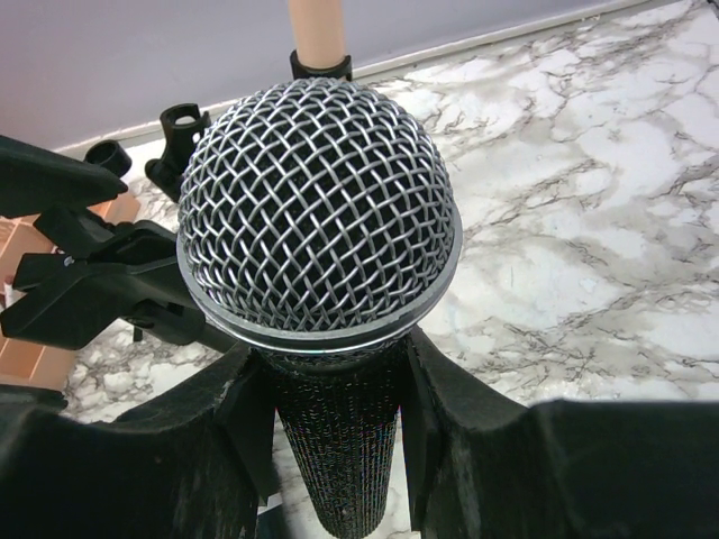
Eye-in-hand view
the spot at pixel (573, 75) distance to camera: 0.50 m
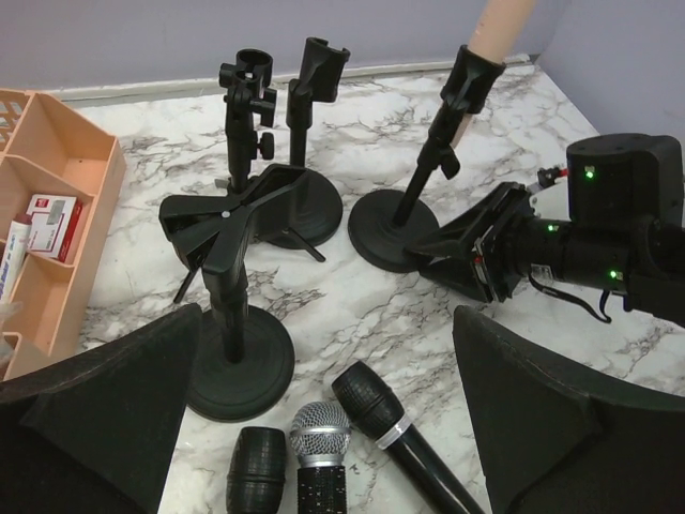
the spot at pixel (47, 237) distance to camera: 0.37 m
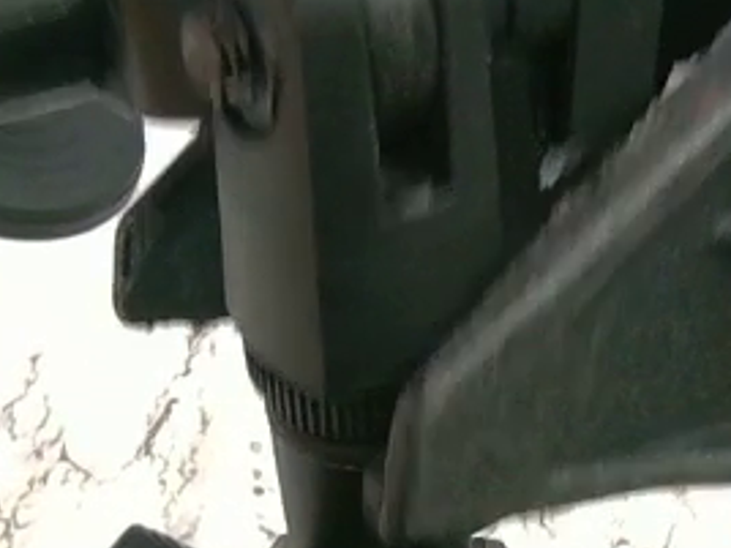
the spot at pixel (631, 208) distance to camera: 0.08 m
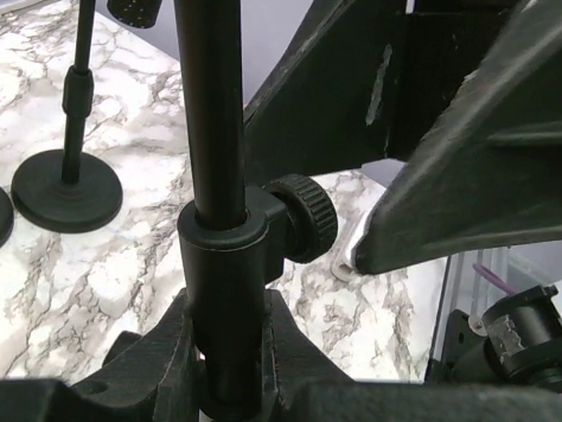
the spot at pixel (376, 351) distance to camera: 0.51 m
